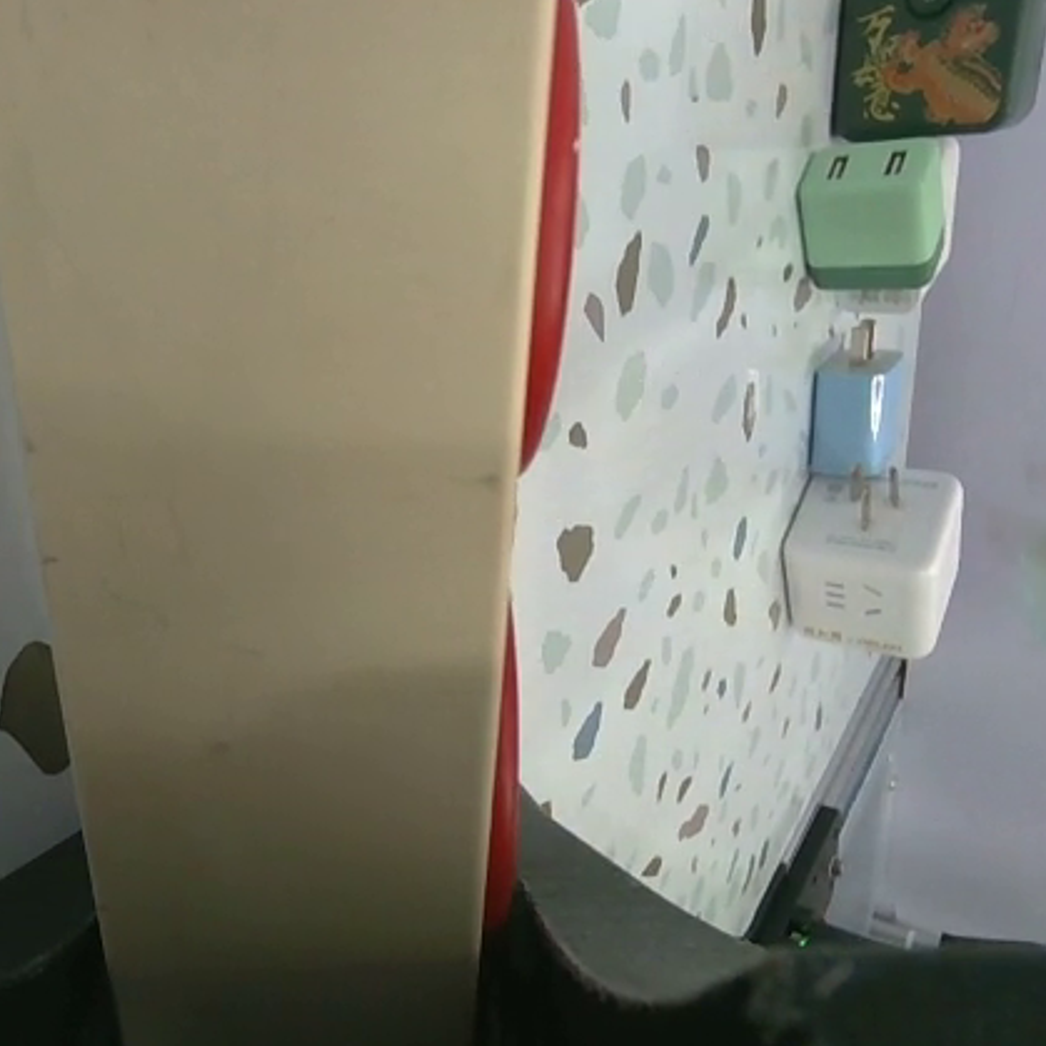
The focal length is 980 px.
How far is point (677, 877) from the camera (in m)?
0.363
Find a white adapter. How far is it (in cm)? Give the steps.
Position in the image: (872, 542)
Opposite edges: (853, 642), (887, 476)
Span in pixels = √((887 − 853)² + (642 − 476)²) = 169 px
Real span ≈ 6.9 cm
Distance from the camera = focal length × real span ÷ span in pixels = 980 × 6.9 ÷ 169 = 40.0 cm
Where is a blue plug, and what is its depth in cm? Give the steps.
Position in the image: (857, 433)
Opposite edges: (854, 472), (864, 322)
Span in pixels = √((864 − 854)² + (472 − 322)²) = 150 px
Real span ≈ 5.9 cm
Distance from the camera = focal length × real span ÷ span in pixels = 980 × 5.9 ÷ 150 = 38.5 cm
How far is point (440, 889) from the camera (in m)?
0.067
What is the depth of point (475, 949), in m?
0.070
